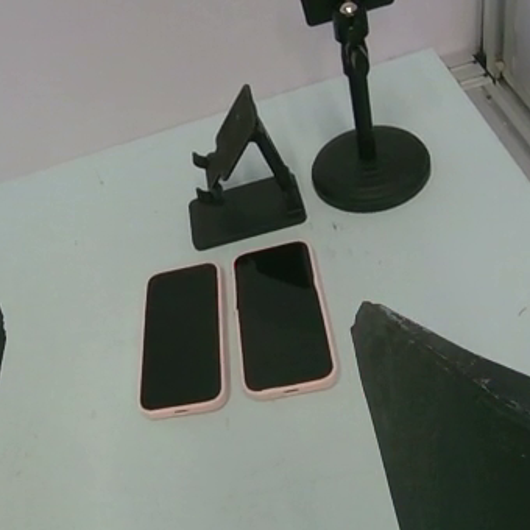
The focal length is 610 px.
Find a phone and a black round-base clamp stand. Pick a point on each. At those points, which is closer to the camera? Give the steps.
Phone: at (287, 351), depth ≈ 48.3 cm
Black round-base clamp stand: at (370, 169), depth ≈ 58.0 cm
Compare the depths: 48.3 < 58.0
Answer: phone
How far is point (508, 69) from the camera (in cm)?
67.4
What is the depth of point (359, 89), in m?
0.526
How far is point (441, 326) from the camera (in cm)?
46.5
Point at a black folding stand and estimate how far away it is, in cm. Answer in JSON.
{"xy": [239, 212], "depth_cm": 61.4}
